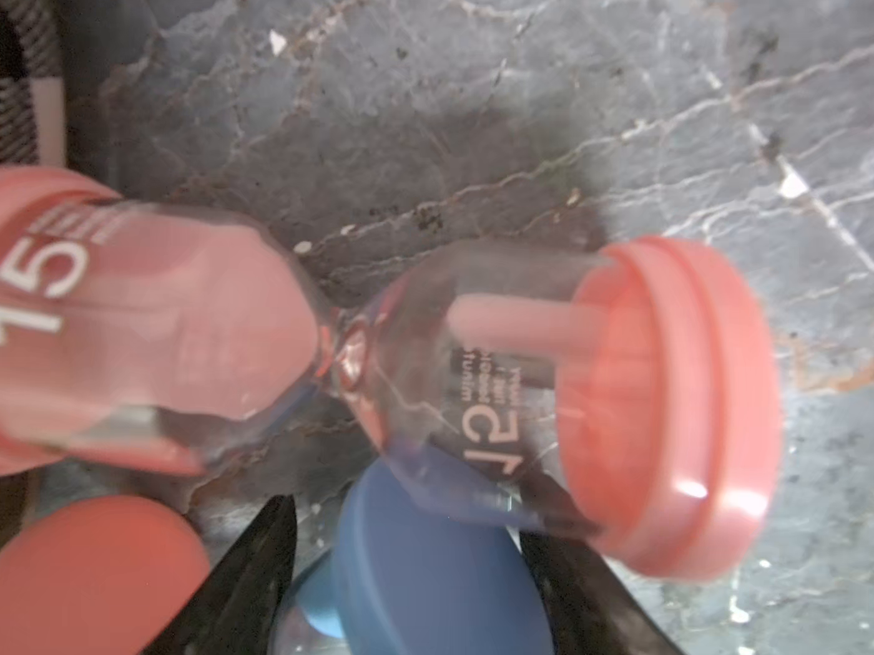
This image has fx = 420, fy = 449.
Prompt: Relative to where the hand is now, is the coral cap at [82, 589] left or right? Answer in a sentence.
Response: The lateral correction needed for the coral cap at [82, 589] is to the left.

